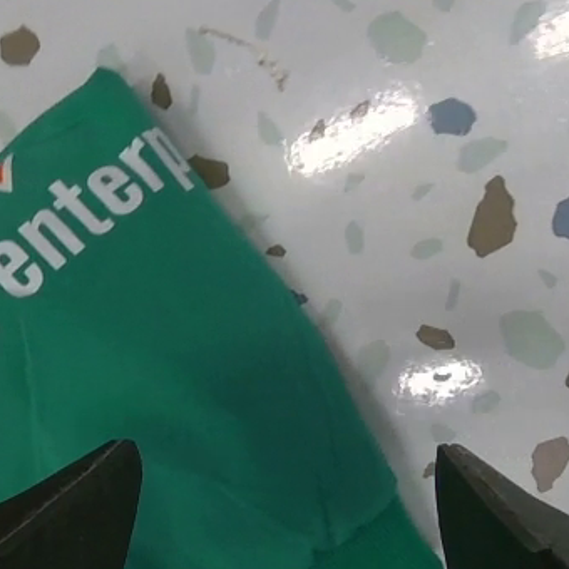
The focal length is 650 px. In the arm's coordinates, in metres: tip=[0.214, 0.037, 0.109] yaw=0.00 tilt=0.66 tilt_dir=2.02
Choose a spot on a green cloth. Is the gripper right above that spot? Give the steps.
Green cloth: pixel (79, 357)
Going straight down, the gripper lands at: (384, 345)
Offset right in the image ~ -0.085 m
Offset up in the image ~ 0.004 m
Image right, in the arm's axes = (cos(yaw), sin(yaw)) = (cos(0.00), sin(0.00)) = (1.000, 0.000)
Image up, in the arm's axes = (-sin(yaw), cos(yaw)) = (0.000, 1.000)
Move = offset right * image right + offset up * image up = -0.085 * (1.000, 0.000) + 0.004 * (0.000, 1.000) = (-0.085, 0.004) m
Target = tip + move = (0.214, 0.037) + (-0.085, 0.004) = (0.129, 0.041) m
Length of the move = sqrt((-0.085)**2 + 0.004**2) = 0.085 m
Lined up (within 0.02 m)? 0.085 >= 0.02, so no
